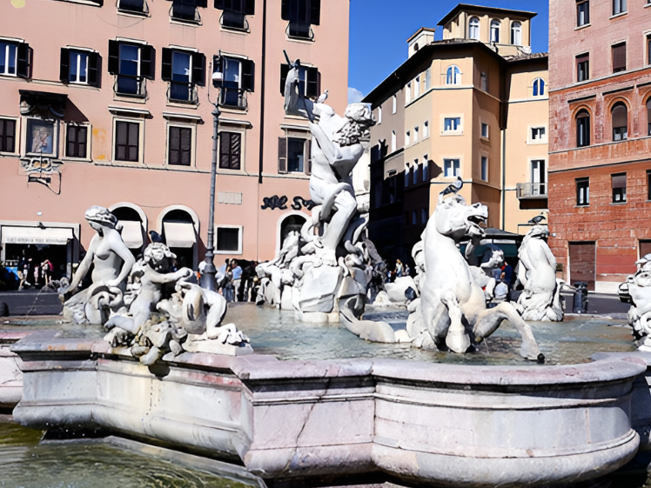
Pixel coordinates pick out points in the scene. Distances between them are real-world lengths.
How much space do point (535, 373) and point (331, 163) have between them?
4966mm

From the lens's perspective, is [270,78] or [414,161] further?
[414,161]

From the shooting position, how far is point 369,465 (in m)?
3.79

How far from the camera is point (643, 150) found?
98.9ft

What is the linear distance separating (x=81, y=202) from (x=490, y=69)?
2480cm

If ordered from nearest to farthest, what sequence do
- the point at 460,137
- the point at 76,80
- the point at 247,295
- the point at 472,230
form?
1. the point at 472,230
2. the point at 247,295
3. the point at 76,80
4. the point at 460,137

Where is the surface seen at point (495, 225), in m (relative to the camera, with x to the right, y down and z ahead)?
(10.28, -1.10, 40.16)

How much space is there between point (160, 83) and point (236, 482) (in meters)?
28.8

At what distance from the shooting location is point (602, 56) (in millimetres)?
31941

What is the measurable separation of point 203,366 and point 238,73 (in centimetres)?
2915

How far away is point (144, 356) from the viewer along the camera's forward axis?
14.0 feet

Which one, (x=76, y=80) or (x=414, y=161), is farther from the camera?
(x=414, y=161)

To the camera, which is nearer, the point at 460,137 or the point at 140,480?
the point at 140,480

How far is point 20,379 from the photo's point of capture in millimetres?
5468

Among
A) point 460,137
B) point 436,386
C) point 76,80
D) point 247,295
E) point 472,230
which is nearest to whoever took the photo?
point 436,386

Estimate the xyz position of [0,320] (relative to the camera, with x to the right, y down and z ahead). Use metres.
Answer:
(-3.43, 0.81, 7.07)

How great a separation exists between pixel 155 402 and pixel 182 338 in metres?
0.51

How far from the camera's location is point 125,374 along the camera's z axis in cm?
459

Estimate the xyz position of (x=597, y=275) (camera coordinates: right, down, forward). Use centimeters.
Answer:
(1272, 147, 3106)

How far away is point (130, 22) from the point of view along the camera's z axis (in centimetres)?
3038

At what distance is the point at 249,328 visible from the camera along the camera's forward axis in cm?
668

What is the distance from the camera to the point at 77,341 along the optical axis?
476 cm

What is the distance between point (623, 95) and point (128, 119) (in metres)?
22.8
